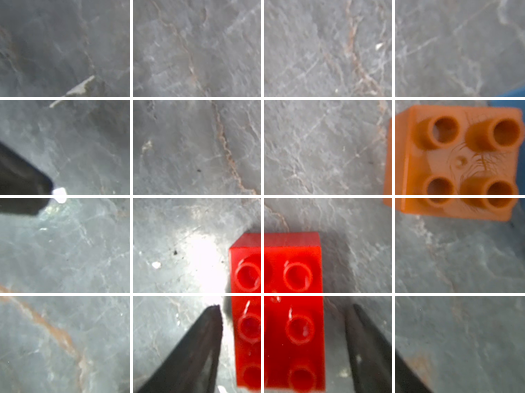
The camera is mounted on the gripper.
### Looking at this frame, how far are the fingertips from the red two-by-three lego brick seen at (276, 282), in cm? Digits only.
2.6

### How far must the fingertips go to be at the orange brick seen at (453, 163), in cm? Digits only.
8.0

